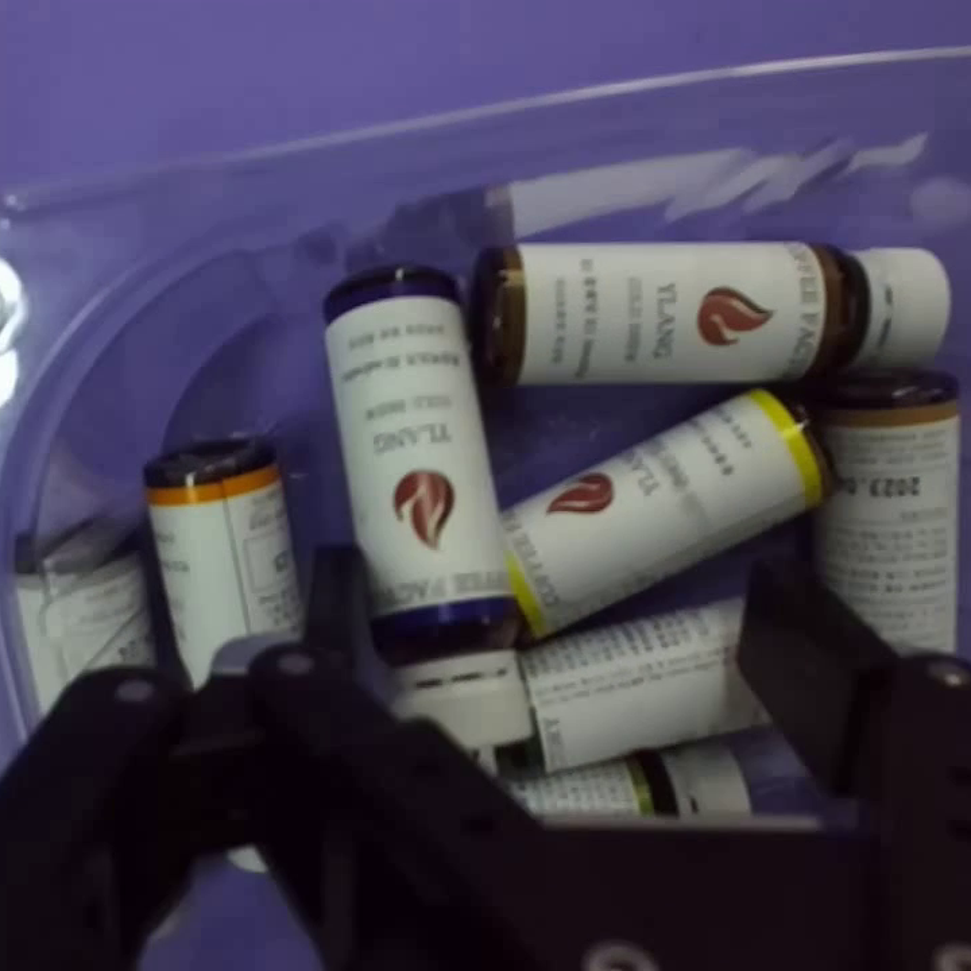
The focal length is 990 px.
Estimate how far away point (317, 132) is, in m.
0.175
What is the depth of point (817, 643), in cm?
14.0
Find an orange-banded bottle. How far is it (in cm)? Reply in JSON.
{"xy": [219, 553], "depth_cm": 16.4}
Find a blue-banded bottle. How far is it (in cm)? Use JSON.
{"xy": [414, 447], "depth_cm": 15.6}
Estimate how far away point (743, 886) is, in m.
0.088
